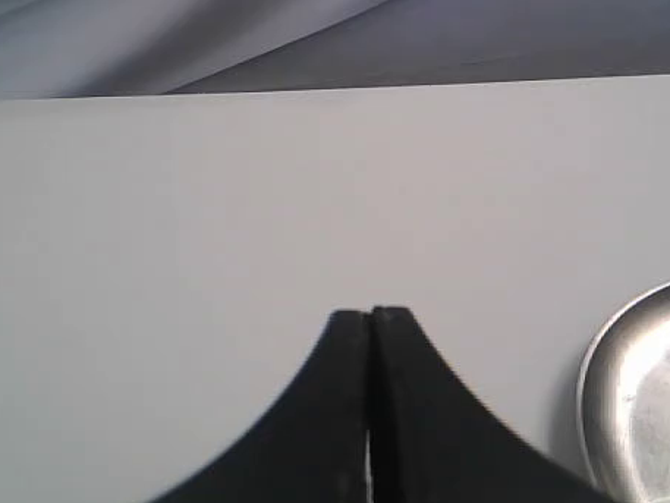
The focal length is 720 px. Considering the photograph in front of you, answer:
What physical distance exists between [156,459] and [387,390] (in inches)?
10.64

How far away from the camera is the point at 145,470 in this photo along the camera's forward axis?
33.4 centimetres

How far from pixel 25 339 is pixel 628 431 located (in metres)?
0.311

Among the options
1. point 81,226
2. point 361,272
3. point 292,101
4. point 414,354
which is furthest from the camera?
point 292,101

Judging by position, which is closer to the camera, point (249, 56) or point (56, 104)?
point (56, 104)

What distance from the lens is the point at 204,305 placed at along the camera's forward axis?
0.418 meters

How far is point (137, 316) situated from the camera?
41.5cm

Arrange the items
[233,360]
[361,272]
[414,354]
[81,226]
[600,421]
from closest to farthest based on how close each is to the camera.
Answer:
[414,354] < [600,421] < [233,360] < [361,272] < [81,226]

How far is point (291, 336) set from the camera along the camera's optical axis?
15.45 inches

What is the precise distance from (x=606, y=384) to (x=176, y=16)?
2.279ft

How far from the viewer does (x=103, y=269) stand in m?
0.451

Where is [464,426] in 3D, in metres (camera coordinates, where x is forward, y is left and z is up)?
(0.081, -0.014, -0.019)

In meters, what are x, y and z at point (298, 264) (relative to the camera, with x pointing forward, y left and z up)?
(0.441, 0.022, -0.008)

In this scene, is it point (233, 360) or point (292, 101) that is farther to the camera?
point (292, 101)

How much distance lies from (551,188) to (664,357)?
160 millimetres

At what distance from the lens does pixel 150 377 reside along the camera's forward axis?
377 millimetres

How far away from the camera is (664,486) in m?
0.302

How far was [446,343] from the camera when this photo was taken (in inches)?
14.60

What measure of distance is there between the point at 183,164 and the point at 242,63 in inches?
16.35

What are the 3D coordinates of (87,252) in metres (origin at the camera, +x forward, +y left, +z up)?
(0.464, 0.155, 0.000)

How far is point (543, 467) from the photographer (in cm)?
7.1

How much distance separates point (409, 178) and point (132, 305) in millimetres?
206

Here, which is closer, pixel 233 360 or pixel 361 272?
pixel 233 360
